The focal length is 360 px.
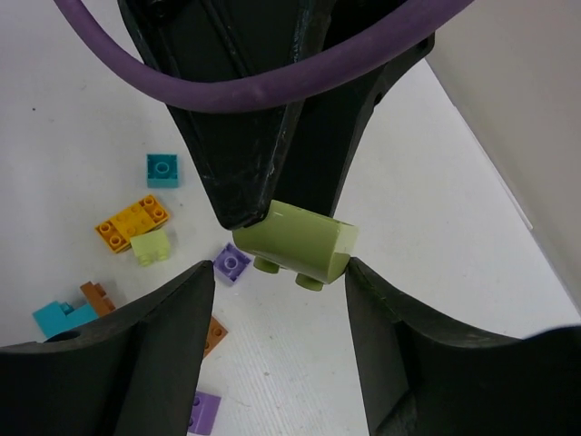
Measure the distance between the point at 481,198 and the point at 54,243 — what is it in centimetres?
55.3

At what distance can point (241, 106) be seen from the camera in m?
0.084

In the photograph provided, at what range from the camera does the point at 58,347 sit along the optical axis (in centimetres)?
6.3

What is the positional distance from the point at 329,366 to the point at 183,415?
0.291m

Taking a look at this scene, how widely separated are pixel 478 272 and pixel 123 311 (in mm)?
494

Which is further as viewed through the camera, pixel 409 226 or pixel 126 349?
pixel 409 226

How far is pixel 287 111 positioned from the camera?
0.311 feet

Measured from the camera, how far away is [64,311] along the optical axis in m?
0.295

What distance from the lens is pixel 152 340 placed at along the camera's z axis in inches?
3.27

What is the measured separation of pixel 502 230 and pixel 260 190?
53.8 cm

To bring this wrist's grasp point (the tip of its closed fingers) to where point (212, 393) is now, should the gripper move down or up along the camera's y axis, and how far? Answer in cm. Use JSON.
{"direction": "down", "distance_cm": 14.1}

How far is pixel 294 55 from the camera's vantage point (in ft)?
0.305

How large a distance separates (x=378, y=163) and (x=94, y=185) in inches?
13.86

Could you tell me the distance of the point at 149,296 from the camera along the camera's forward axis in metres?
0.104

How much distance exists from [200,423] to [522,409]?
0.319 metres

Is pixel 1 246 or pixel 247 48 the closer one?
pixel 247 48

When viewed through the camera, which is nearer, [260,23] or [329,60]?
[329,60]

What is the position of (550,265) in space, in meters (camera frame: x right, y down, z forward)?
(0.395, 0.069, 0.542)

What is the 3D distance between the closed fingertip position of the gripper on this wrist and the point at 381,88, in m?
0.093

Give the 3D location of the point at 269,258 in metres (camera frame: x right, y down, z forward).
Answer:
(-0.007, 0.011, 0.109)

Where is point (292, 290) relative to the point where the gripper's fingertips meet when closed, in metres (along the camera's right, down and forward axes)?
(0.006, 0.057, 0.243)

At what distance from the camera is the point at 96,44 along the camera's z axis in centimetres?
9.9

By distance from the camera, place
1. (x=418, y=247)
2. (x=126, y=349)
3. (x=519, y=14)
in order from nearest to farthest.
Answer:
(x=126, y=349), (x=418, y=247), (x=519, y=14)

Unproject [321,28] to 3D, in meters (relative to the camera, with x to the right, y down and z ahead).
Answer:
(0.008, -0.052, 0.097)

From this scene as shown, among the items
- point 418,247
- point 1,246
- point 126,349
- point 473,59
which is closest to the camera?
point 126,349

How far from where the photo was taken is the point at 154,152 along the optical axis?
403mm

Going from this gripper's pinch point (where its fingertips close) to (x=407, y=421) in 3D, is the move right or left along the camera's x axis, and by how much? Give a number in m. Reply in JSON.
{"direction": "right", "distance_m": 0.029}
